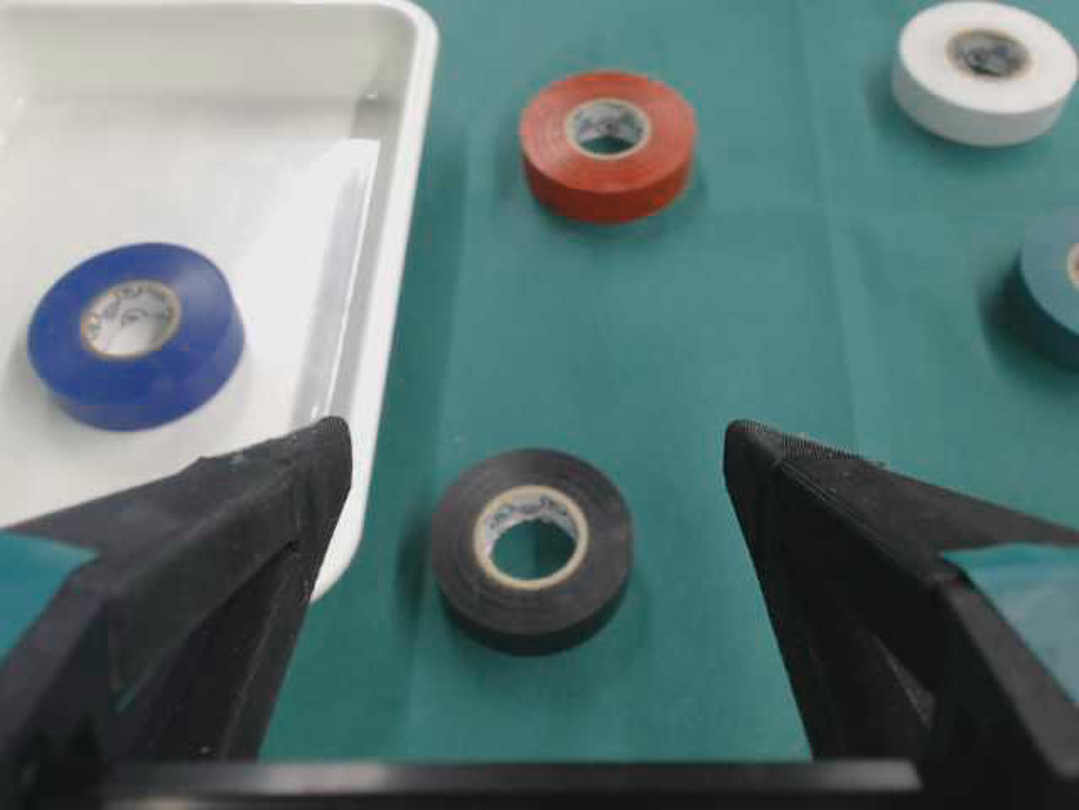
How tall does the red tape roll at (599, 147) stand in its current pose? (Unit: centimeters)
1.9cm
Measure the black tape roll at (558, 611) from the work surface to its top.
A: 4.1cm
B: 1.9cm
B
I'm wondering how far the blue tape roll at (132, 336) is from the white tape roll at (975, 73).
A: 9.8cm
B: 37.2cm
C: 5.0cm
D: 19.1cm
B
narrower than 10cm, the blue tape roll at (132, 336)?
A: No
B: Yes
B
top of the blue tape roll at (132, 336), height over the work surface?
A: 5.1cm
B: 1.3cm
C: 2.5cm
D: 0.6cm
C
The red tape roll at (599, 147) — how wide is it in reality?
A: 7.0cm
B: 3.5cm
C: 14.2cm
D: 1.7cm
A
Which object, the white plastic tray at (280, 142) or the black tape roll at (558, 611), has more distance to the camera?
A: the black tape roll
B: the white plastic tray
B
